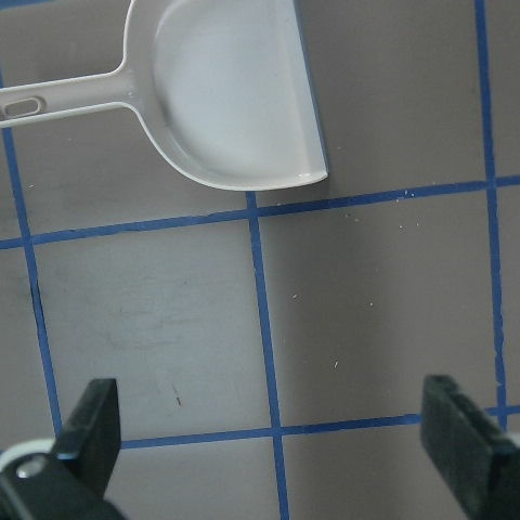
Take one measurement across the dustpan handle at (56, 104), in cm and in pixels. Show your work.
Real size ≈ 3.0 cm
Endpoints: (53, 81), (59, 117)
Size in pixels = √((59 − 53)² + (117 − 81)²) = 36 px
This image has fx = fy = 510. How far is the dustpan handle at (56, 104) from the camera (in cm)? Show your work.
Distance from the camera = focal length × real size / size in pixels = 510 × 3.0 / 36 = 42.5 cm
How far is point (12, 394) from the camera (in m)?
0.555
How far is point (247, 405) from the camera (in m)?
0.545
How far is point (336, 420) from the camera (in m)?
0.543
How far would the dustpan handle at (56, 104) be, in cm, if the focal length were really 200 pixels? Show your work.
Distance from the camera = focal length × real size / size in pixels = 200 × 3.0 / 36 = 16.7 cm
